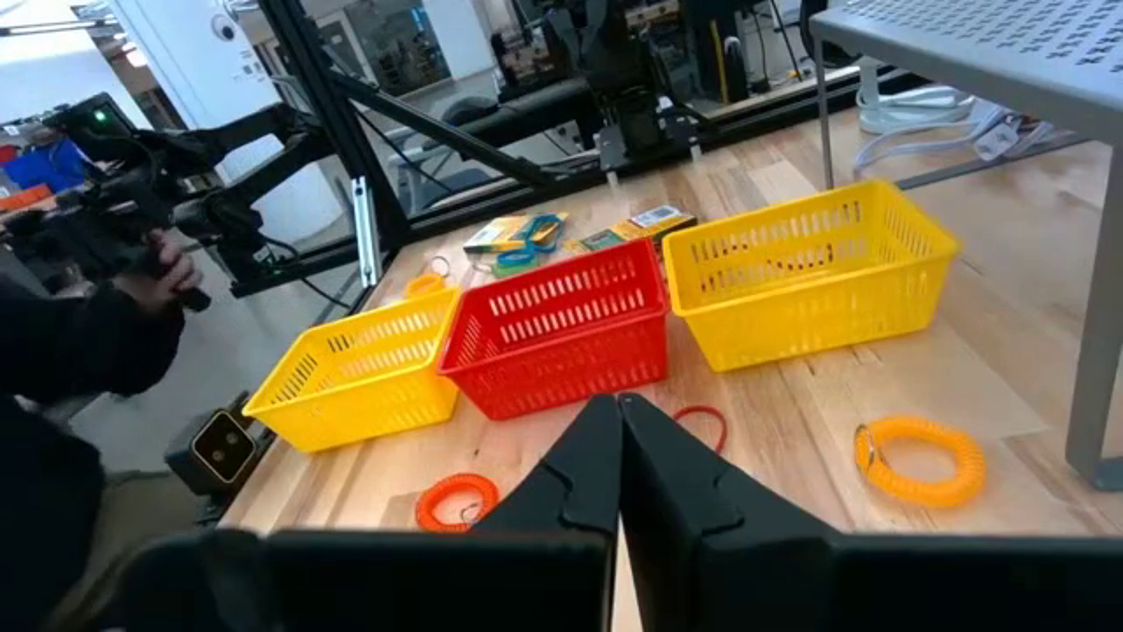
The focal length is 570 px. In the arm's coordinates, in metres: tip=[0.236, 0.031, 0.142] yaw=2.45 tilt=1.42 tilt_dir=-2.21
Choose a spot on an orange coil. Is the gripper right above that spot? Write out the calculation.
Orange coil: pixel (950, 492)
Spot straight below the gripper: below the picture
Offset right in the picture ≈ 0.110 m
Offset up in the picture ≈ 0.087 m
Picture right, in the arm's axes = (cos(yaw), sin(yaw)) = (cos(2.45), sin(2.45)) = (-0.770, 0.638)
Picture up, in the arm's axes = (-sin(yaw), cos(yaw)) = (-0.638, -0.770)
Move = offset right × picture right + offset up × picture up = 0.110 × (-0.770, 0.638) + 0.087 × (-0.638, -0.770) = (-0.140, 0.003) m
New position = tip + move = (0.236, 0.031) + (-0.140, 0.003) = (0.096, 0.034) m
Length of the move = √((-0.140)² + 0.003²) = 0.140 m
Lined up (within 0.02 m)? 0.140 ≥ 0.02, so no
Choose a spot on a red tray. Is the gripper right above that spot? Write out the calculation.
Red tray: pixel (548, 360)
Spot straight below the gripper: below the picture
Offset right in the picture ≈ -0.060 m
Offset up in the picture ≈ 0.209 m
Picture right, in the arm's axes = (cos(yaw), sin(yaw)) = (cos(2.45), sin(2.45)) = (-0.770, 0.638)
Picture up, in the arm's axes = (-sin(yaw), cos(yaw)) = (-0.638, -0.770)
Move = offset right × picture right + offset up × picture up = -0.060 × (-0.770, 0.638) + 0.209 × (-0.638, -0.770) = (-0.087, -0.199) m
New position = tip + move = (0.236, 0.031) + (-0.087, -0.199) = (0.149, -0.168) m
Length of the move = √((-0.087)² + (-0.199)²) = 0.217 m
Lined up (within 0.02 m)? 0.217 ≥ 0.02, so no
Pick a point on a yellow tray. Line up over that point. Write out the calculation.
Yellow tray: pixel (353, 388)
Spot straight below the gripper: below the picture
Offset right in the picture ≈ -0.195 m
Offset up in the picture ≈ 0.221 m
Picture right, in the arm's axes = (cos(yaw), sin(yaw)) = (cos(2.45), sin(2.45)) = (-0.770, 0.638)
Picture up, in the arm's axes = (-sin(yaw), cos(yaw)) = (-0.638, -0.770)
Move = offset right × picture right + offset up × picture up = -0.195 × (-0.770, 0.638) + 0.221 × (-0.638, -0.770) = (0.009, -0.295) m
New position = tip + move = (0.236, 0.031) + (0.009, -0.295) = (0.245, -0.264) m
Length of the move = √(0.009² + (-0.295)²) = 0.295 m
Lined up before moving (within 0.02 m)? 0.295 ≥ 0.02, so no
